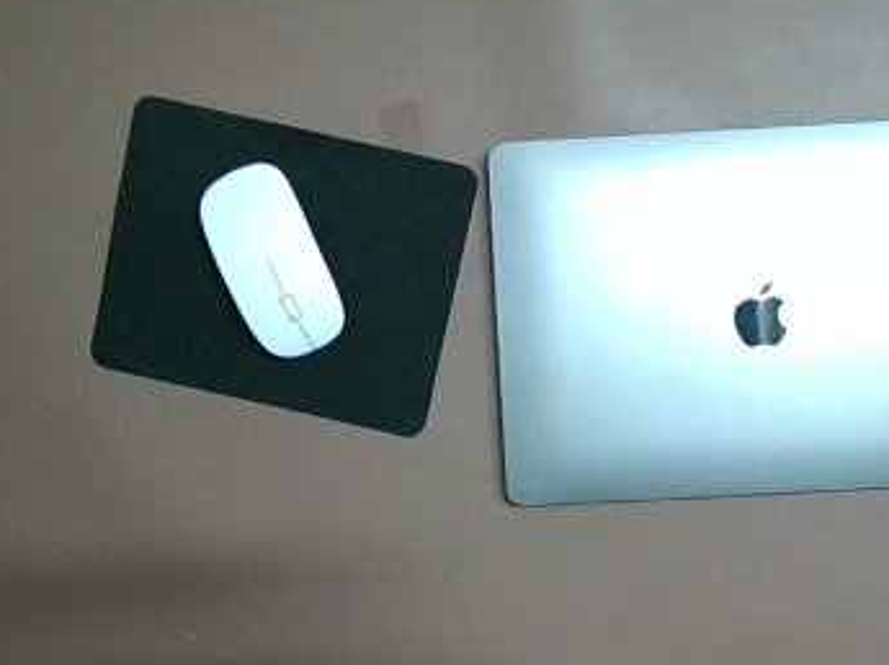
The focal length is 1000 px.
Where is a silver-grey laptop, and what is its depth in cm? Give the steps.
Location: (774, 310)
Edges: (751, 131), (770, 492)
Size in the image = sqrt((770 - 751)^2 + (492 - 131)^2) = 361 px
Actual size: about 20.9 cm
Depth = focal length * actual size / size in the image = 1000 * 20.9 / 361 = 57.9 cm
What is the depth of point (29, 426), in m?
0.61
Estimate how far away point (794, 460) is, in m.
0.59
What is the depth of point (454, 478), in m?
0.61
